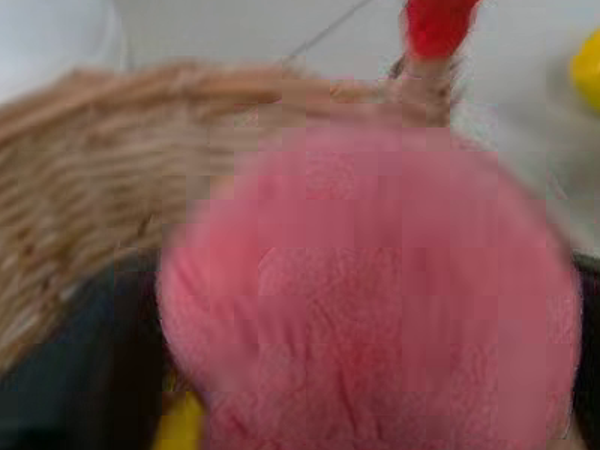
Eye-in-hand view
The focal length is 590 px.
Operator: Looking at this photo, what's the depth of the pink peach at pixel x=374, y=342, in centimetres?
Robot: about 6.7 cm
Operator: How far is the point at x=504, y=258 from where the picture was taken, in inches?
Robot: about 2.8 in
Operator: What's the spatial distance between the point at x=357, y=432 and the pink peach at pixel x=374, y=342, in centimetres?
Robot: about 1.0 cm
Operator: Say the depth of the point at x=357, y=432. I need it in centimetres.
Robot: about 6.7 cm
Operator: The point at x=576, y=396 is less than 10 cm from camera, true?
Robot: yes
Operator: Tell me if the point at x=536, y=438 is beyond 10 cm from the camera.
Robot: no
